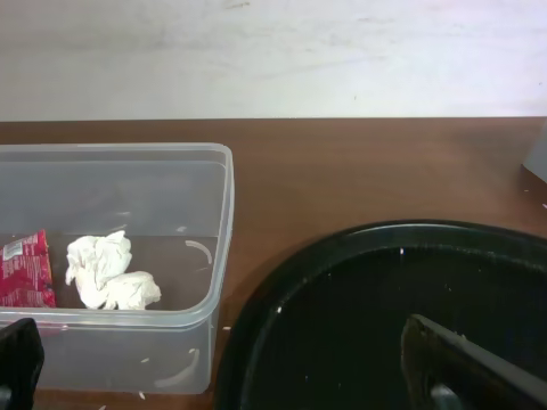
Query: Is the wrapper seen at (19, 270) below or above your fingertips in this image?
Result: Above.
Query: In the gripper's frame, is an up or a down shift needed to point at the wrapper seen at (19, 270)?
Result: Down.
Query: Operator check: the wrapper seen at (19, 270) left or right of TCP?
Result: Left.
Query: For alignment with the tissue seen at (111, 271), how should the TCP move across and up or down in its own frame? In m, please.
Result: Left by 0.096 metres / down by 0.116 metres.
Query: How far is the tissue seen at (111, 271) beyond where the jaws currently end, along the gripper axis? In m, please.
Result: Approximately 0.186 metres.
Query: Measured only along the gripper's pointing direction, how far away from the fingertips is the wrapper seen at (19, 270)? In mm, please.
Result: Approximately 190 millimetres.
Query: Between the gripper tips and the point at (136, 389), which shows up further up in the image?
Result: The gripper tips.
